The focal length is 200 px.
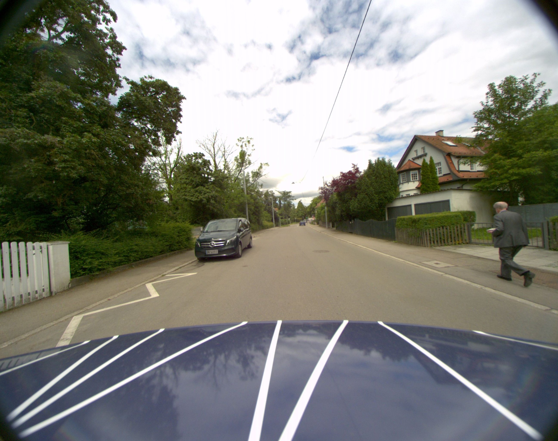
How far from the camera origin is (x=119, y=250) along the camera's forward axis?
294 inches

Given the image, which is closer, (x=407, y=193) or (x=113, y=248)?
(x=113, y=248)

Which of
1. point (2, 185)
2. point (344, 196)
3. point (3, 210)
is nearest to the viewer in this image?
point (2, 185)

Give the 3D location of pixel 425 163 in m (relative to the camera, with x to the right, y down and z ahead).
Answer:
(14.10, -5.69, 19.00)

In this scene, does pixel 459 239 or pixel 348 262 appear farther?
pixel 459 239

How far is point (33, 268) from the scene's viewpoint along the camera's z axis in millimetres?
4738

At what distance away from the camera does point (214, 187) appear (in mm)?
20377

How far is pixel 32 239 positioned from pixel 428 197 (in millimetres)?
19771

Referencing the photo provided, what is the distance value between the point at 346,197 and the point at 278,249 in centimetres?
900

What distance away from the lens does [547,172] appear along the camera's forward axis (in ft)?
34.1

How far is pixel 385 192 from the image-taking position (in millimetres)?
15603

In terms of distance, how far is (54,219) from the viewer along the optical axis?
576cm

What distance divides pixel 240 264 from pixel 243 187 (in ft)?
90.4

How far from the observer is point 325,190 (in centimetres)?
2477

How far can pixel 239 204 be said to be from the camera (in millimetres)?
27159

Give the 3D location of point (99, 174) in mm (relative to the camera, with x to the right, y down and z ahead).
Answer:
(-5667, -1514, 6134)

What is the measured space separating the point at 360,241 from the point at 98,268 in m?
12.9

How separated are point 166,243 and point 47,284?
17.1 ft

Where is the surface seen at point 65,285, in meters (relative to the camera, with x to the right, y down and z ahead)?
(-5.80, 1.69, 5.30)

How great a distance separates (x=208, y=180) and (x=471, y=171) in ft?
88.7

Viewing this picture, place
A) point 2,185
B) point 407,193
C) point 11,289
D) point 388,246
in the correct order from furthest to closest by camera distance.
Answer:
point 407,193 > point 388,246 > point 2,185 > point 11,289

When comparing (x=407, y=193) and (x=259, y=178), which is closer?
(x=407, y=193)

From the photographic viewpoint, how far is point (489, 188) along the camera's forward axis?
1141cm
